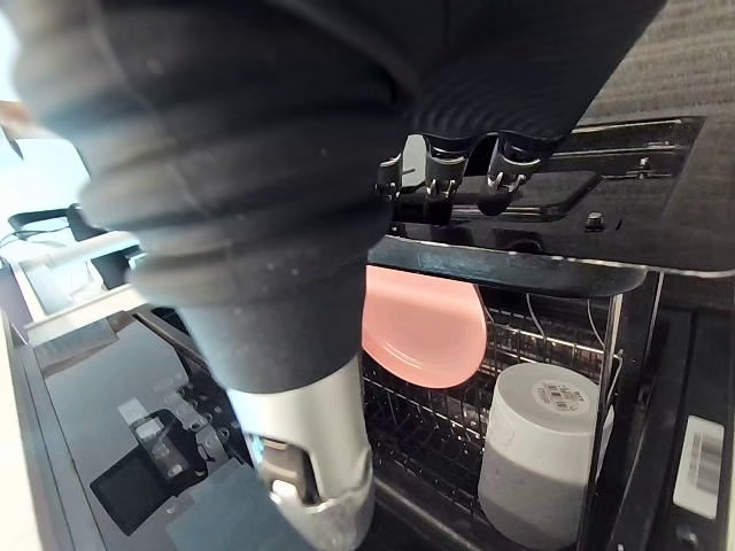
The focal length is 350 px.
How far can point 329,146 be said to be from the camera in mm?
49

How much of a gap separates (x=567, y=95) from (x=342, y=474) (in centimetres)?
9.1

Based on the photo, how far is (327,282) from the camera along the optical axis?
55 millimetres

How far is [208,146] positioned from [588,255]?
115 millimetres

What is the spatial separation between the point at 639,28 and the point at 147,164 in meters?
0.082

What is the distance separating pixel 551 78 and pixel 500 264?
0.225 ft

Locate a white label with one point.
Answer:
(555, 395)

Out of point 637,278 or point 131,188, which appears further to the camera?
point 637,278

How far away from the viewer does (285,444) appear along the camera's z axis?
0.066m

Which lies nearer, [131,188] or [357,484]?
[131,188]

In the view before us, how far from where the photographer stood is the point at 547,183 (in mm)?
155

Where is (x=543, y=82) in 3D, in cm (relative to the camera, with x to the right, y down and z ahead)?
(3.5, -3.9, 6.5)

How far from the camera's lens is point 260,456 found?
0.062m

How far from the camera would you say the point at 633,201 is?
0.125 metres

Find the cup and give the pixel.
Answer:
[533,465]

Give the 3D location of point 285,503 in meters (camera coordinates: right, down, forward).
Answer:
(-0.015, 0.044, 0.071)

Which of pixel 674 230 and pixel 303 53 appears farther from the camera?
pixel 674 230

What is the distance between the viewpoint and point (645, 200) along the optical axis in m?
0.126

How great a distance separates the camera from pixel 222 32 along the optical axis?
3.9 cm
